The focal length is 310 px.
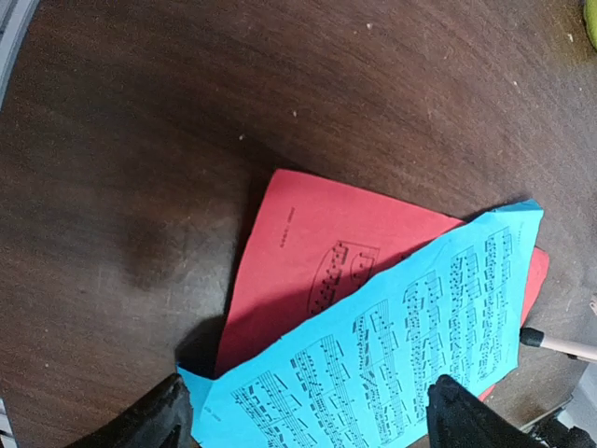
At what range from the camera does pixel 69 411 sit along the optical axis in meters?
0.13

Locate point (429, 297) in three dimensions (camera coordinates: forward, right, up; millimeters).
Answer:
(197, 82, -42)

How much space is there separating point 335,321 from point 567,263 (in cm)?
32.8

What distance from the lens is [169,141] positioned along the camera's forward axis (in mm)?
118

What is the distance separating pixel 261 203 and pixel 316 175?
3.0 centimetres

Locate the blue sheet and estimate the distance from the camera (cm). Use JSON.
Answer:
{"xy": [420, 345], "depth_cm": 20.9}

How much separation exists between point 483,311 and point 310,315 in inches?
6.32

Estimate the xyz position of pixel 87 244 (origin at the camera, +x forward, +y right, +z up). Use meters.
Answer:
(0.116, -0.097, -0.004)

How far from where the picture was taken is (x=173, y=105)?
11.4cm

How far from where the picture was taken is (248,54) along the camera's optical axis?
11.9 cm

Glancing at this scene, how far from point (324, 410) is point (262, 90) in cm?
19.8

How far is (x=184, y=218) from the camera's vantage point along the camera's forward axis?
130mm

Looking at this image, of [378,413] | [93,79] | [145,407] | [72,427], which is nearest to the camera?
[145,407]

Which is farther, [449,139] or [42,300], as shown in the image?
[449,139]

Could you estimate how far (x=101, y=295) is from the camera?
0.12 metres

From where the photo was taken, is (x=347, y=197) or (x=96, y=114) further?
(x=347, y=197)

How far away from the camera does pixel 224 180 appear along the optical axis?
0.13 meters

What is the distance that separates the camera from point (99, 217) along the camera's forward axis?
11.6cm
